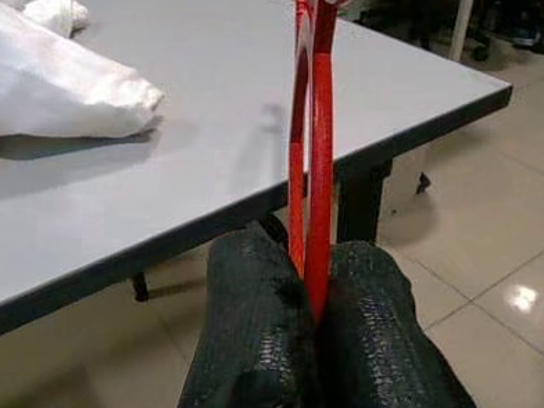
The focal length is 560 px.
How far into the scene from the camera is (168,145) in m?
0.313

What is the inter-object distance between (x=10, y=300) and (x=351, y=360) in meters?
0.194

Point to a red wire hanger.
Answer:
[312, 133]

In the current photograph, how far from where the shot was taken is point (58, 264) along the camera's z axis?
23.5 cm

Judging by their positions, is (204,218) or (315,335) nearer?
(315,335)

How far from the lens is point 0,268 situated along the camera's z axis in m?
0.232

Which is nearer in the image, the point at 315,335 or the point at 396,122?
the point at 315,335

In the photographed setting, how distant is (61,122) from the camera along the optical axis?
28.7cm

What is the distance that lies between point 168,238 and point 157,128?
0.095 metres

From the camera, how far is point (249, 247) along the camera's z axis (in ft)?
0.258

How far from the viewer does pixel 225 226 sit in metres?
0.276

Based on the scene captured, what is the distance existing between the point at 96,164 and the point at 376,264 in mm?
247

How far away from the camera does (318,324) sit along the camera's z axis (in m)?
0.074

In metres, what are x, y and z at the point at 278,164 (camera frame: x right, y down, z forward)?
(0.003, -0.021, 0.297)

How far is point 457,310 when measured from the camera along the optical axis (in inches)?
43.67

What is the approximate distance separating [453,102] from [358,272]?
304 millimetres

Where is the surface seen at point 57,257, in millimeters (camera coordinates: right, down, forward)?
(-92, 23, 239)
